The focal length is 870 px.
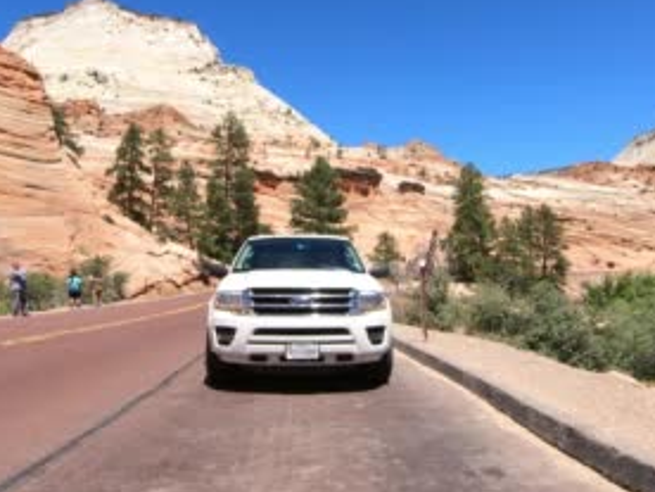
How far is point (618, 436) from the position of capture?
21.6 feet

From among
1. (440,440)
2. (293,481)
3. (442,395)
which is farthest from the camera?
(442,395)

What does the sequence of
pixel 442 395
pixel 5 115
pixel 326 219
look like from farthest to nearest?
pixel 326 219, pixel 5 115, pixel 442 395

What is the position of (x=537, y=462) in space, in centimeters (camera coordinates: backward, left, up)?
(-660, -156, -160)

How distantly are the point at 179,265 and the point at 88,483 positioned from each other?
46805mm

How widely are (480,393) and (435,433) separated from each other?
103 inches

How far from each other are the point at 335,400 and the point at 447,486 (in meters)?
4.04

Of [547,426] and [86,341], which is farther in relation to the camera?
[86,341]

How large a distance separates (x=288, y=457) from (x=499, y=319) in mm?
17362

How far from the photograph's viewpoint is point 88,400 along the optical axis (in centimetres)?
962

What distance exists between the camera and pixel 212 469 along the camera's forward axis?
247 inches

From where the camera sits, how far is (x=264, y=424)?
820 centimetres

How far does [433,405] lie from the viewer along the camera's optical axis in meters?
9.50

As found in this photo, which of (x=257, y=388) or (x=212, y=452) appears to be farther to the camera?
(x=257, y=388)

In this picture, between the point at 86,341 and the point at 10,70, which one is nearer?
the point at 86,341

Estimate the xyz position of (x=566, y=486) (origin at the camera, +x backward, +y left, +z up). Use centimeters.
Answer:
(-585, -157, -157)

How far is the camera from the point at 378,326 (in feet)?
34.2

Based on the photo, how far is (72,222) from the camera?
146ft

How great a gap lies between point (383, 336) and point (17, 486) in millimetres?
5497

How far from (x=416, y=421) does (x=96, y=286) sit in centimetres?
3345

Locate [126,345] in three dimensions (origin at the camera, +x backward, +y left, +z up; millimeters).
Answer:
(-16879, 3833, -1892)

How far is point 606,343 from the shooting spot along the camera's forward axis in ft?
65.1

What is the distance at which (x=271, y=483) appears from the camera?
5.90m
